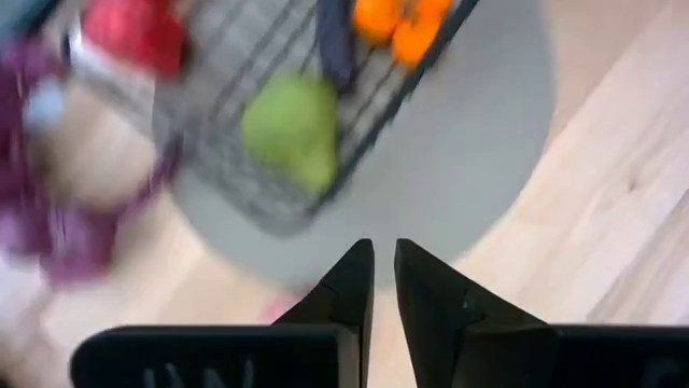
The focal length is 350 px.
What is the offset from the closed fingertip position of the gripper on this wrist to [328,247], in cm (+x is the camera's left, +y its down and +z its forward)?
(2.8, 2.8, 21.6)

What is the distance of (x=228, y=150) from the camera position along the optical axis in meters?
0.36

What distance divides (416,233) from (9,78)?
442 mm

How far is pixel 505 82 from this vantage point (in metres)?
0.33

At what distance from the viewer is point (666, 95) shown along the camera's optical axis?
0.29 meters

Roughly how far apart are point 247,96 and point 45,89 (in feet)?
0.78

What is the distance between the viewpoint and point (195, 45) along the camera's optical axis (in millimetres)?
381

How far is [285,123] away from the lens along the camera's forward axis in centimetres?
28.2

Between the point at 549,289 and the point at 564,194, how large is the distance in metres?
0.08

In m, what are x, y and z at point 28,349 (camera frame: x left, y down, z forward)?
(0.308, 0.147, 0.333)

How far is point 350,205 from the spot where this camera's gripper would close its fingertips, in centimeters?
22.4

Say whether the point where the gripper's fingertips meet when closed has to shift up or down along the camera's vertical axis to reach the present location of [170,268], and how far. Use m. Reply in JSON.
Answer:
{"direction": "down", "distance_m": 0.052}

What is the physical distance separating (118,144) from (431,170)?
330 mm

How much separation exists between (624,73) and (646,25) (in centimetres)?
5.0

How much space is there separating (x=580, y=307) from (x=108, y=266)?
1.435 feet

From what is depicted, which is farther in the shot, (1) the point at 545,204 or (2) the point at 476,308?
(1) the point at 545,204

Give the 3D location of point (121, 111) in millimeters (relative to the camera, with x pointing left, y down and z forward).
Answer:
(250, -94, 380)

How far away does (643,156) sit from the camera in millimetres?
289

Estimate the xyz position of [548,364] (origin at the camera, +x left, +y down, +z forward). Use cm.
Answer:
(-2.0, 1.7, 3.5)

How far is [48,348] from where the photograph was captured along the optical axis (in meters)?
0.33

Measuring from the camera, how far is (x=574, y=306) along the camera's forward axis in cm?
28.7

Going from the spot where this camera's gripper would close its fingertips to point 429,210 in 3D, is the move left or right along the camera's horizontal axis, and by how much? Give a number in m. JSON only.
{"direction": "right", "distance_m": 0.065}

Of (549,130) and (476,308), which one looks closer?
(476,308)

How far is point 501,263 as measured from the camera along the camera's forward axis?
0.30 m

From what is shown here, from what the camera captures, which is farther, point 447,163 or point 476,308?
point 447,163
